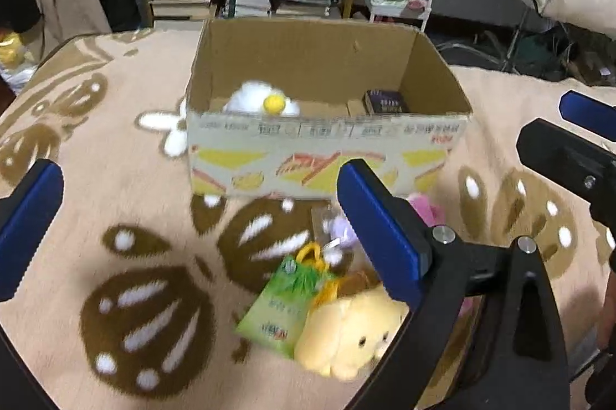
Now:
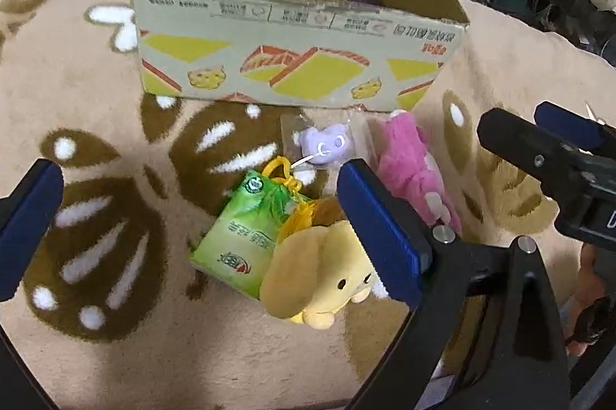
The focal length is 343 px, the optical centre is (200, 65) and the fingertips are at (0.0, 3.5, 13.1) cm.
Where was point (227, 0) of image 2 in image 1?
[264, 123]
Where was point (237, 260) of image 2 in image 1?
[275, 328]
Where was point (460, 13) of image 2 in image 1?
[465, 102]
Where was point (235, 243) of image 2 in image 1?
[274, 315]
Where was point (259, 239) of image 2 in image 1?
[294, 311]
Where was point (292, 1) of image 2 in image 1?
[317, 120]
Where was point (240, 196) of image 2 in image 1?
[277, 277]
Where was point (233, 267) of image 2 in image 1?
[272, 334]
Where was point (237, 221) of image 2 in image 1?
[275, 298]
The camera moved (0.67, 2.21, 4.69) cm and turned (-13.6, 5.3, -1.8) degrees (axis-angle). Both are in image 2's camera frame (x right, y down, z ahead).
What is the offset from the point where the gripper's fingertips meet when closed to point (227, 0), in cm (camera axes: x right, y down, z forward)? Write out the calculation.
Match in image 1: (264, 123)
Lens distortion: too large to triangulate
Depth: about 19.4 cm
Right of the camera = (x - centre x) * depth / focal length = (227 - 200) * 19.4 / 343 = 1.5 cm
Down from the camera = (y - centre y) * depth / focal length = (0 - 65) * 19.4 / 343 = -3.7 cm
From the fingertips = (right, down, depth) - fingertips = (1.5, -3.7, 19.4) - (0.0, 3.5, 13.1) = (1.5, -7.2, 6.3) cm
Between the fingers? no
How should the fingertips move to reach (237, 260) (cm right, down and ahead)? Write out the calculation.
Match in image 1: (275, 328)
Lens distortion: too large to triangulate
Depth: about 17.5 cm
Right of the camera: about 2.1 cm
Down from the camera: about 11.3 cm
From the fingertips = (right, down, depth) - fingertips = (2.1, 11.3, 17.5) - (0.0, 3.5, 13.1) = (2.1, 7.8, 4.4) cm
Between the fingers? no
